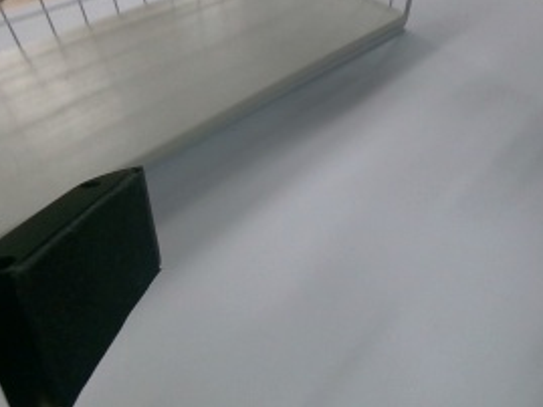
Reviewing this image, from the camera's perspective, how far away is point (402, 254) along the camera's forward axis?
23.4cm

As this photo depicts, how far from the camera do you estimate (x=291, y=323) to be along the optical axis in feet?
0.695

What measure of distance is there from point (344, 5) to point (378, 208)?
0.722 ft

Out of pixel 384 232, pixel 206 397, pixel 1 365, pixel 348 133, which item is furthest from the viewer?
pixel 348 133

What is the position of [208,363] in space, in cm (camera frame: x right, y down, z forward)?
(-2.7, 7.2, 20.1)

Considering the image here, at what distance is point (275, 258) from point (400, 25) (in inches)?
10.29

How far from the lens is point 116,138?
0.275 m

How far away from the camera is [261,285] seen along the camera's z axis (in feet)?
0.741

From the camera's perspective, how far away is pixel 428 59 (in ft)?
1.167

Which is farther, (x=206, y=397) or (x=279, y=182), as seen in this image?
(x=279, y=182)

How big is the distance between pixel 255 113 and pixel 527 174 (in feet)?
0.623

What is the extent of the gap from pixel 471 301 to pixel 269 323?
104 mm

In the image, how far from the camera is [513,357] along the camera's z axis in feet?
0.641

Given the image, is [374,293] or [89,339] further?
[374,293]

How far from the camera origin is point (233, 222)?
251mm

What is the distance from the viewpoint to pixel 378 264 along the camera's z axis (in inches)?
9.08

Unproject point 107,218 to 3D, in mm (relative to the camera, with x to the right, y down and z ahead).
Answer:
(-28, 3, 80)

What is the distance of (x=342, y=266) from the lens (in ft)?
0.756

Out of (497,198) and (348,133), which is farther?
(348,133)

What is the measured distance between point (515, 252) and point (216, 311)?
166 mm

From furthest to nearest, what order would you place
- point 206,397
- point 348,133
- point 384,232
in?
point 348,133 → point 384,232 → point 206,397

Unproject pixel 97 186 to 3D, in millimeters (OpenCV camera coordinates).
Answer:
(-31, -3, 85)

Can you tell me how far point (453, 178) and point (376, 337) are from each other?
12.3cm
